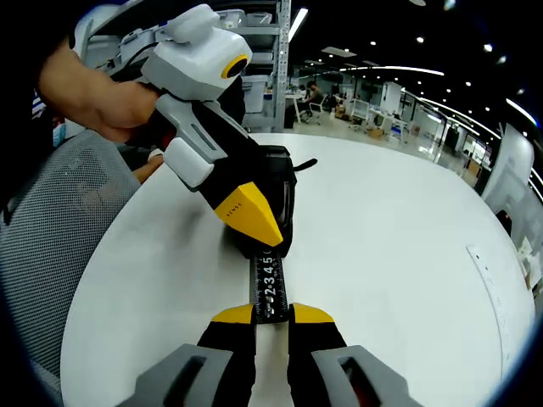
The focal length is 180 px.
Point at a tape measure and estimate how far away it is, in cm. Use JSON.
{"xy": [270, 301], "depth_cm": 11.2}
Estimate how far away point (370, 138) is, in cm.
341.9
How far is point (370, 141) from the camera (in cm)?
323.9
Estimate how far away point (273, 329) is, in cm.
11.6
